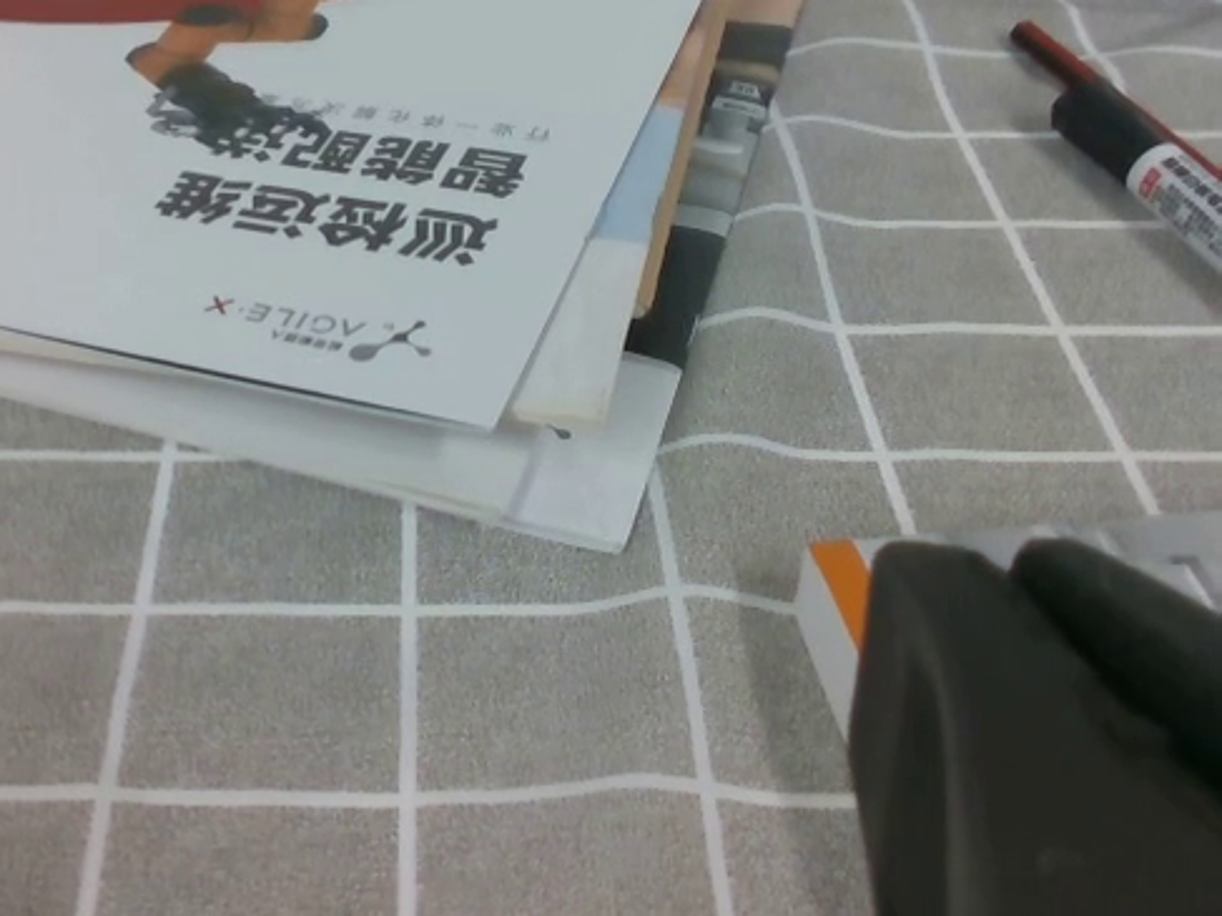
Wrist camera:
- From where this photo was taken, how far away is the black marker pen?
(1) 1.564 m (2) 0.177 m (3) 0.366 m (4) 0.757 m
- 3
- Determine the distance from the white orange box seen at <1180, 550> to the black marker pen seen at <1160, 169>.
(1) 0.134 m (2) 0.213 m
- 1
